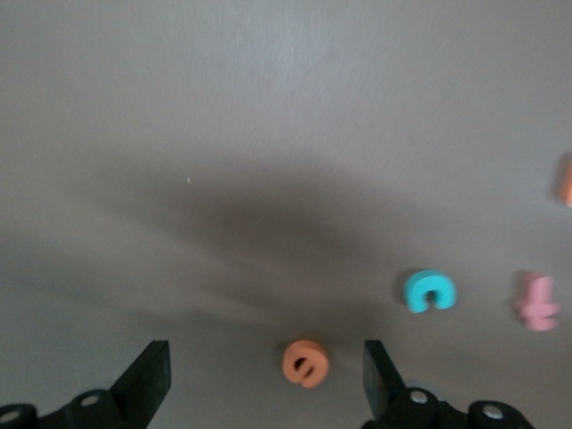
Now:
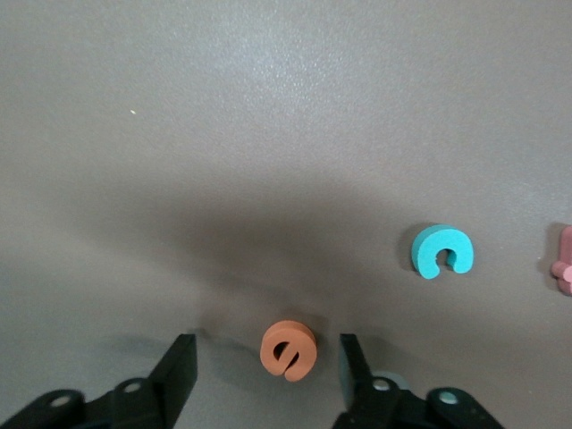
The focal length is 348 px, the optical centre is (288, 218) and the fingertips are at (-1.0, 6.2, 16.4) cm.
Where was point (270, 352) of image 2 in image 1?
[290, 364]
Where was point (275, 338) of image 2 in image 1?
[296, 354]
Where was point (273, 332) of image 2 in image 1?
[295, 350]
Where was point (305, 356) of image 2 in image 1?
[318, 369]
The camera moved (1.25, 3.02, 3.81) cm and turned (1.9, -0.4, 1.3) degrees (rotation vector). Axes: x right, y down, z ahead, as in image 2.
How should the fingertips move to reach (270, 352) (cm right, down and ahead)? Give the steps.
Same point in image 1: (290, 364)
Lens distortion: small
Without the rotation = (290, 364) rotated by (-1.9, 0.4, -1.3) degrees = (296, 378)
Disparity in x = 296 - 270 = 26 px
Pixels from centre = 296 - 288 = 8 px
Depth = (focal length × move right - pixels from centre × move ahead) / disparity = (348 × 1.25 - 8 × 3.81) / 26 = (435 - 30.48) / 26 = 404.52 / 26 = 15.6 cm
Right of the camera = (x - centre x) × depth / focal length = (270 - 288) × 15.6 / 348 = -0.8 cm
Down from the camera = (y - centre y) × depth / focal length = (352 - 218) × 15.6 / 348 = 6.0 cm
From the fingertips = (right, down, depth) - fingertips = (-0.8, 6.0, 15.6) - (-1.0, 6.2, 16.4) = (0.2, -0.2, -0.8) cm
Would closing now pinch that exact spot? yes
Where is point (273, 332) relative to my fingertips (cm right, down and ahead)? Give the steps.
Same point in image 1: (295, 350)
Lens distortion: small
Without the rotation = (295, 350) rotated by (-1.9, 0.4, -1.3) degrees = (301, 363)
Disparity in y = 363 - 332 = 31 px
Pixels from centre = 363 - 218 = 145 px
Depth = (focal length × move down - pixels from centre × move ahead) / disparity = (348 × 3.02 - 145 × 3.81) / 31 = (1050.96 - 552.45) / 31 = 498.51 / 31 = 16.1 cm
Right of the camera = (x - centre x) × depth / focal length = (273 - 288) × 16.1 / 348 = -0.7 cm
Down from the camera = (y - centre y) × depth / focal length = (332 - 218) × 16.1 / 348 = 5.3 cm
From the fingertips = (right, down, depth) - fingertips = (-0.7, 5.3, 16.1) - (-1.0, 6.2, 16.4) = (0.3, -0.9, -0.3) cm
Would closing now pinch that exact spot? yes
